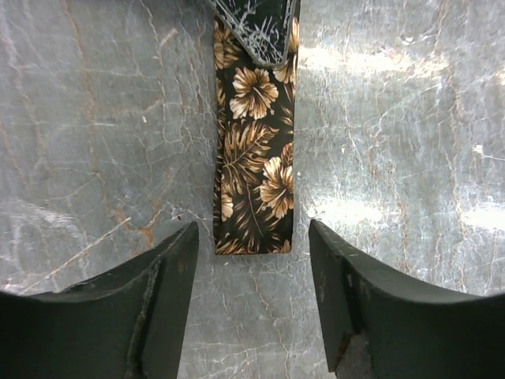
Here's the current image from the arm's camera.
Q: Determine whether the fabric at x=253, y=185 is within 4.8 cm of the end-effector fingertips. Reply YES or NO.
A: YES.
